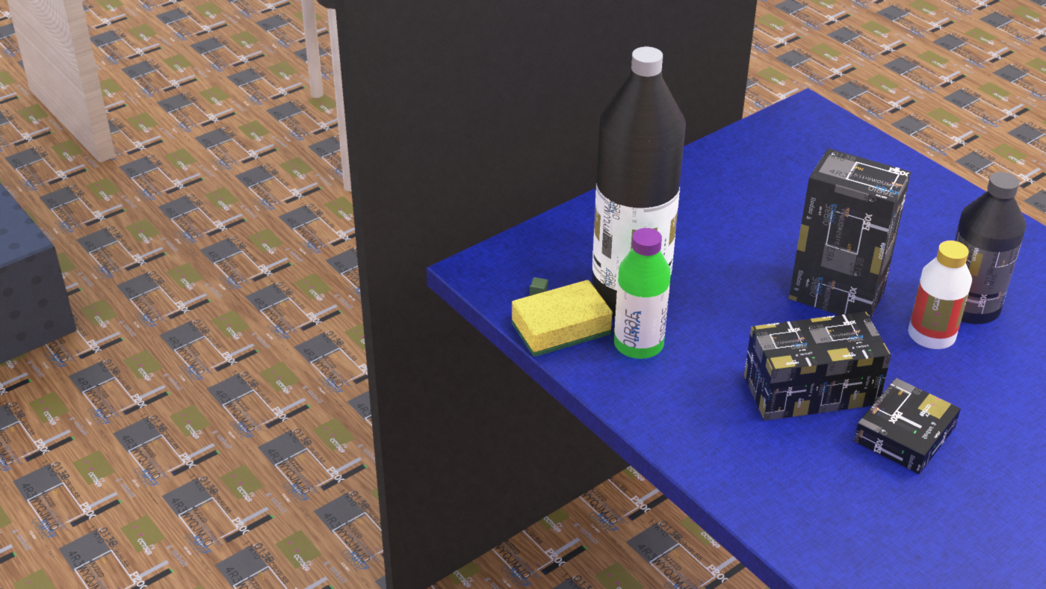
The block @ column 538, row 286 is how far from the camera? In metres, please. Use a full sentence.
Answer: The scene depth at the block @ column 538, row 286 is 1.59 m.
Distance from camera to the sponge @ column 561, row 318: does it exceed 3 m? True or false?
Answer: false
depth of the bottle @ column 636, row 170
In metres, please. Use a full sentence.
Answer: The estimated depth of the bottle @ column 636, row 170 from the camera is 1.44 m.
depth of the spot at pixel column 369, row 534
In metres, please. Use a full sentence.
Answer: The range from the camera to the spot at pixel column 369, row 534 is 2.30 m.
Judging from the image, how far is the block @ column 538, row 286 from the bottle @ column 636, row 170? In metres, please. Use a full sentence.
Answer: Measured in 3D, the distance from the block @ column 538, row 286 to the bottle @ column 636, row 170 is 0.21 m.
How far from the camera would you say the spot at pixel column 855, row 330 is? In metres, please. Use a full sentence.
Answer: The range from the camera to the spot at pixel column 855, row 330 is 1.46 m.
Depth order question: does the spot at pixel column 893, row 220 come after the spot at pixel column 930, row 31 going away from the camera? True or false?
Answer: false
